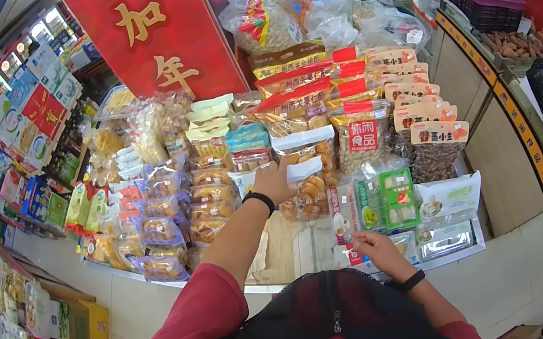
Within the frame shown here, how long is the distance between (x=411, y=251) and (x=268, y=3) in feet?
3.16

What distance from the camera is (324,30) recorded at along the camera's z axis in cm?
80.4

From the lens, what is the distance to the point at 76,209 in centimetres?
79.3

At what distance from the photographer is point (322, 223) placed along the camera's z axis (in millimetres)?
726

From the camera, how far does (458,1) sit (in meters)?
0.85

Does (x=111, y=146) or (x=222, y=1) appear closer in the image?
(x=222, y=1)

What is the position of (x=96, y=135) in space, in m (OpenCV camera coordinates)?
(-0.764, -0.118, 0.859)

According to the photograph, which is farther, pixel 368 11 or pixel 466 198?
pixel 368 11

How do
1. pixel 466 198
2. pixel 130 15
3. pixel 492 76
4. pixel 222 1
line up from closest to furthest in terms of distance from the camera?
1. pixel 466 198
2. pixel 130 15
3. pixel 222 1
4. pixel 492 76

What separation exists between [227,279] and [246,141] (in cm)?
52.6

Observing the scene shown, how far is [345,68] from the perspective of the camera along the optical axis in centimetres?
71.1

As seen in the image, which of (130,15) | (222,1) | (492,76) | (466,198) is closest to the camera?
(466,198)

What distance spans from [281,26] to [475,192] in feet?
2.71

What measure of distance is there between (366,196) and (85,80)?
10.469 ft

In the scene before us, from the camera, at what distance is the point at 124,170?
2.853ft

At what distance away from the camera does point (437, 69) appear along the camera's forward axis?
4.522 feet

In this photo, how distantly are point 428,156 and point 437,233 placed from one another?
22.1 centimetres

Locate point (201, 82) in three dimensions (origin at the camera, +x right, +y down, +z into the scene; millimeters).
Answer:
(-267, -321, 855)

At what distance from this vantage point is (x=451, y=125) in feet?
1.81

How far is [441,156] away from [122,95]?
1336 mm

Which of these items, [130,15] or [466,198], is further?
[130,15]

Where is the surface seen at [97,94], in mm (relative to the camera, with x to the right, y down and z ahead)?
(-2251, -872, 2456)

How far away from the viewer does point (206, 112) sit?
34.21 inches
